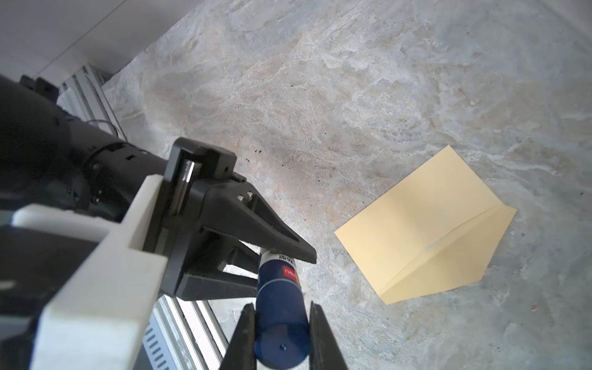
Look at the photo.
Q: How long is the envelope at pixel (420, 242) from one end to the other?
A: 8.7 inches.
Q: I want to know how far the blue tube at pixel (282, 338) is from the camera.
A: 3.3 inches.
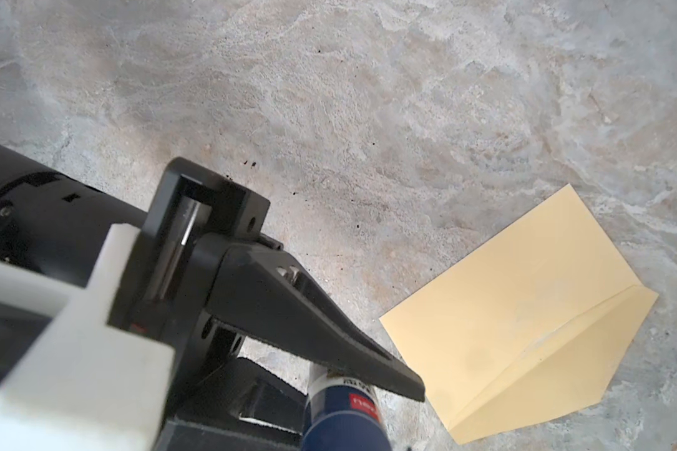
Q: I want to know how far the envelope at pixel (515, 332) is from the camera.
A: 15.2 inches.
